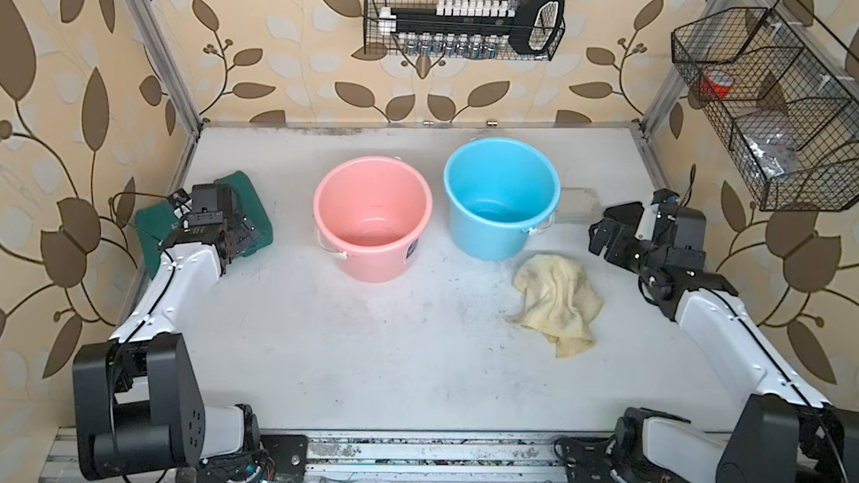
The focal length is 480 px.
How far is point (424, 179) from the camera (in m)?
0.890
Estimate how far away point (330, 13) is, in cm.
101.4
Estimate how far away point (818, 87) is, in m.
0.733
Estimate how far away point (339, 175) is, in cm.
90.0
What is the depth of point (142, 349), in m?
0.449
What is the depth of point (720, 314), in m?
0.547
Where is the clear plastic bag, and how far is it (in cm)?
(773, 157), 72.1 cm
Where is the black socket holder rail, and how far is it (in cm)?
(530, 21), 85.4 cm
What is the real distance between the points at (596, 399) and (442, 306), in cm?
30.7
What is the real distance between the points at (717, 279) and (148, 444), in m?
0.674
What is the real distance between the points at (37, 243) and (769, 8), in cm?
126.9
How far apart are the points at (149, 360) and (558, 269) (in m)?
0.690
